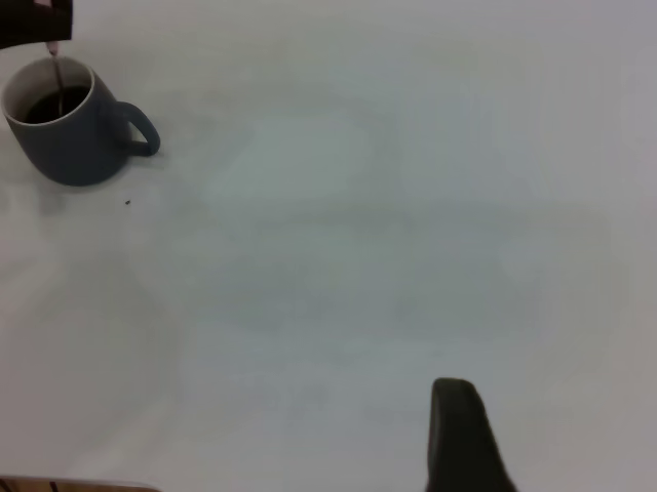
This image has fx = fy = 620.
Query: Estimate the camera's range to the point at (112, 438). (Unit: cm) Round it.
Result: 47 centimetres.
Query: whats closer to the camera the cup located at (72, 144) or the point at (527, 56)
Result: The cup located at (72, 144).
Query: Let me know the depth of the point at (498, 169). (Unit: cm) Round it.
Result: 59 centimetres.
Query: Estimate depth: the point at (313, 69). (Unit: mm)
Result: 660 millimetres.
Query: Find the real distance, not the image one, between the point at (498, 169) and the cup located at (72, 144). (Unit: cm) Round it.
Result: 38 centimetres.
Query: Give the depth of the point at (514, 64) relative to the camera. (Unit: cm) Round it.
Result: 65 centimetres.
